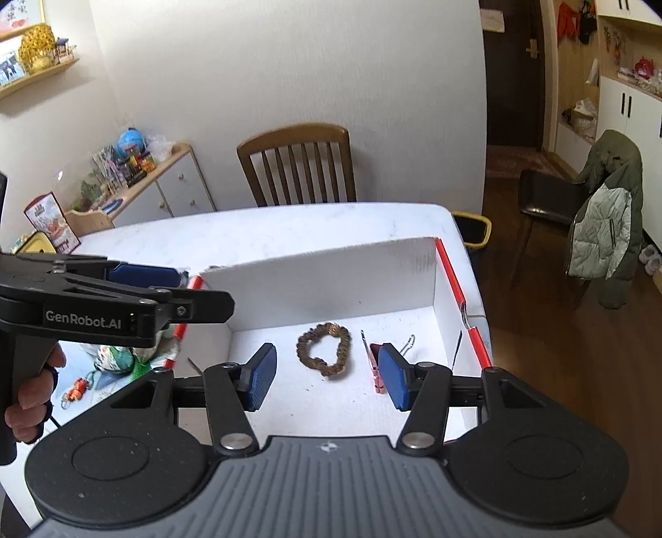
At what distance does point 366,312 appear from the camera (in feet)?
1.26

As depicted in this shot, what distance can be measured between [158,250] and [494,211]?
192.1 cm

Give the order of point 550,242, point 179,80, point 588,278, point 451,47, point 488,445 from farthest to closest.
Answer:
point 550,242
point 179,80
point 588,278
point 451,47
point 488,445

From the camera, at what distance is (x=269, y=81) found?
1.02m

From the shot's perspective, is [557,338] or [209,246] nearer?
[209,246]

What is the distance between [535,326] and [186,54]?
1.89 m

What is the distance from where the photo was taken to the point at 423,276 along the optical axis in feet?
1.13

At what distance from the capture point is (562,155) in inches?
78.52

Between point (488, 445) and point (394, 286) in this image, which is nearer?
point (488, 445)

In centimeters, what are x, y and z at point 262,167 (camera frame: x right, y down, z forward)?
(-26.6, -44.4, 119.4)

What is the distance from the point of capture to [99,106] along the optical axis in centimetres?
97.9

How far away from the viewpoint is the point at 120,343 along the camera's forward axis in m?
0.10

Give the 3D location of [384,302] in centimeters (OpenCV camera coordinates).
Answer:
(6.8, 3.1, 37.2)

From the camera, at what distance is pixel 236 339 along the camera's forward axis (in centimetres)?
39.8

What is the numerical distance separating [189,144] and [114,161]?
14.55 inches

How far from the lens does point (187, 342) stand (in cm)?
29.1

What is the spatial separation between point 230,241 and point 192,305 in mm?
465

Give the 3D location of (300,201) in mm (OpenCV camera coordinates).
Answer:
(-115, -310, 1251)

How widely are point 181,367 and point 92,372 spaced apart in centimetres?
28.9

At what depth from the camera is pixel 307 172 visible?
1.17 m

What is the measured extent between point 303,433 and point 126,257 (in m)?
0.62

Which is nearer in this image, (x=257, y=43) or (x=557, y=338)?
(x=257, y=43)

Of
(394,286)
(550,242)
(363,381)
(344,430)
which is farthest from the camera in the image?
(550,242)
